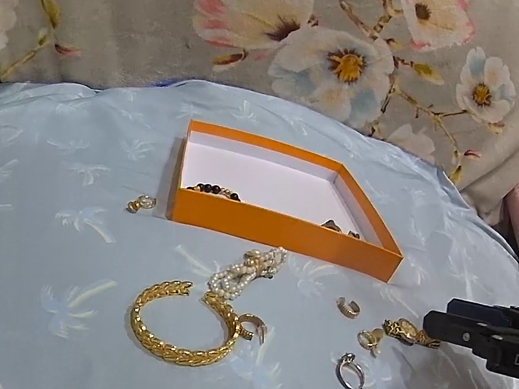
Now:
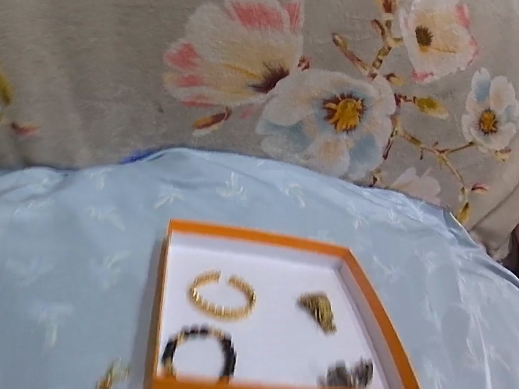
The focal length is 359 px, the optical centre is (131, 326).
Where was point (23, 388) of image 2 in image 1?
[64, 206]
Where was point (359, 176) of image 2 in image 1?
[359, 125]
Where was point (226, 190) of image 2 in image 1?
[239, 113]
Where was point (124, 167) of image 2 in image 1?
[151, 89]
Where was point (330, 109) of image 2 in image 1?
[334, 61]
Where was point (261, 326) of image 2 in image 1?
[264, 198]
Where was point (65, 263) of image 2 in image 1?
[100, 143]
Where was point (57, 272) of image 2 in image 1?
[92, 148]
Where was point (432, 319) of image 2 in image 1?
[417, 234]
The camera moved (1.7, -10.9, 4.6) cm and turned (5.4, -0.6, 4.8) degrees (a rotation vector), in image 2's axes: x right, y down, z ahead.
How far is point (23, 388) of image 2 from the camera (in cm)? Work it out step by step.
In image 1: (64, 206)
Lens distortion: too large to triangulate
Depth by eye ~ 23.7 cm
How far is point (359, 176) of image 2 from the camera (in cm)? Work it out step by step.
In image 1: (359, 125)
Lens distortion: too large to triangulate
Depth by eye ~ 46.3 cm
